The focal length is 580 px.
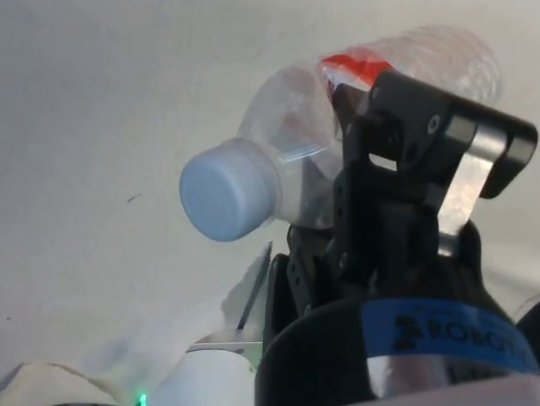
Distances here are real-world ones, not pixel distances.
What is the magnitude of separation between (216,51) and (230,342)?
0.38 metres

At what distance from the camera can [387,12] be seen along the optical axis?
0.45 meters

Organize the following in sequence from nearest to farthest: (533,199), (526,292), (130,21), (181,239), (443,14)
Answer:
(130,21), (443,14), (181,239), (533,199), (526,292)

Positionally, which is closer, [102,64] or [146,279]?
[102,64]

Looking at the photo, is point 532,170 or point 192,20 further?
point 532,170

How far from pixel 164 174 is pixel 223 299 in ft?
0.66

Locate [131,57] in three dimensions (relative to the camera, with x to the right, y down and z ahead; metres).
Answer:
(-0.102, -0.107, 0.431)

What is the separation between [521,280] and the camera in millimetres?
749

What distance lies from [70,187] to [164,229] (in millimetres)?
99

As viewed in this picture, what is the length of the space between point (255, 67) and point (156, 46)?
78 millimetres

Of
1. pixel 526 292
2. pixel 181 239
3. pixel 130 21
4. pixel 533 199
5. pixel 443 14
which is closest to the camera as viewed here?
pixel 130 21

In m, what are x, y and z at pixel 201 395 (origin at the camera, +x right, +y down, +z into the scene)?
(-0.078, 0.220, 0.660)

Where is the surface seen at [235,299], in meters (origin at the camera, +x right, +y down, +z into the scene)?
(-0.040, 0.112, 0.664)

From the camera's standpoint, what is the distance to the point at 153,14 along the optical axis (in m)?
0.41

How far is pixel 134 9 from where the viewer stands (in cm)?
40.7

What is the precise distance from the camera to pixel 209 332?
684 mm

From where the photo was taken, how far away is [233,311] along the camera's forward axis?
67.7 cm

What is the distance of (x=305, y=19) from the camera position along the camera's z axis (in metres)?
0.44

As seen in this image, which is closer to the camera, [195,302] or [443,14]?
[443,14]

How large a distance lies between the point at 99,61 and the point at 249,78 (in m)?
0.11

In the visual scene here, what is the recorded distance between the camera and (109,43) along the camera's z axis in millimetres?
420

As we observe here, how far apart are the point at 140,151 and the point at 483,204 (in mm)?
375

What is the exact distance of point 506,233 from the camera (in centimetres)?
68.0
